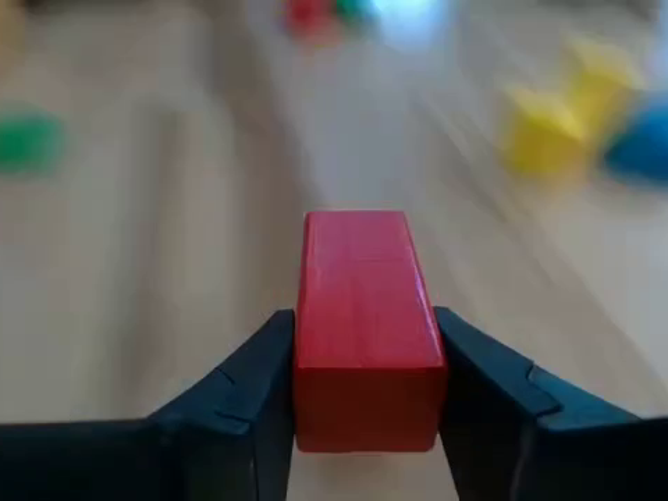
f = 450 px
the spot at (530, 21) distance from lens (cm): 29.4
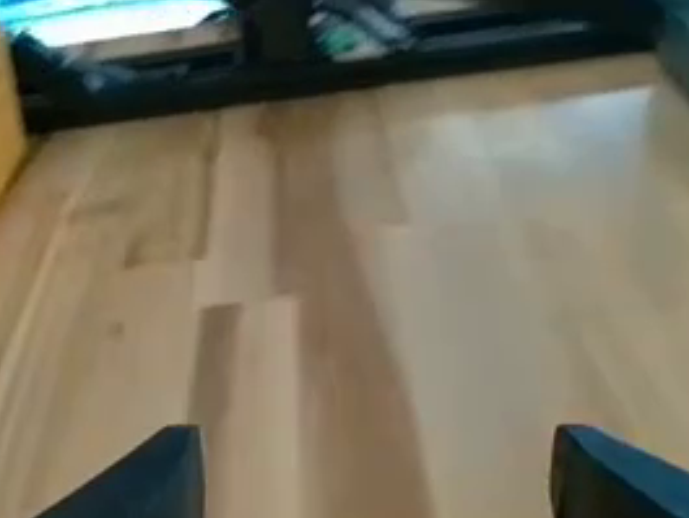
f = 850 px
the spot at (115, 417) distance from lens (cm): 32.6
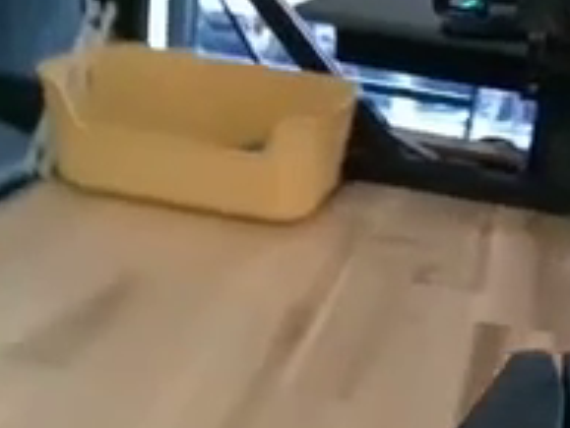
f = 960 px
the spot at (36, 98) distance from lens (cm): 83.6
